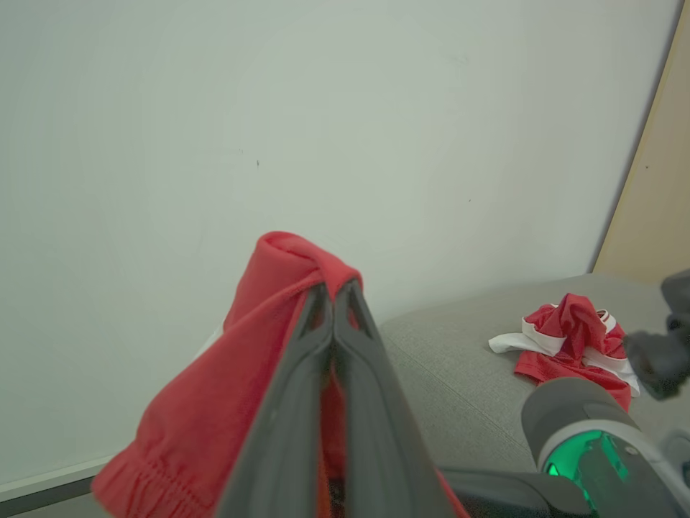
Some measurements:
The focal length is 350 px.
<question>Say the depth of the spot at pixel (491, 119).</question>
<answer>82.7 centimeters</answer>
<question>The spot at pixel (54, 236) or the spot at pixel (417, 157), which one's closer?</question>
<answer>the spot at pixel (54, 236)</answer>
<question>how far is the spot at pixel (491, 119) from the spot at pixel (417, 157) in real life</question>
<answer>22.7 centimeters</answer>
<question>How much farther than the spot at pixel (31, 155) is the spot at pixel (497, 226) from the camera?</question>
<answer>56.2 centimeters</answer>
<question>Tell me the distance from the viewpoint to the spot at pixel (126, 175).</question>
<answer>48.7 centimeters</answer>
<question>Could you estimate how far the spot at pixel (591, 32) is from the camera?</question>
<answer>89.3 centimeters</answer>
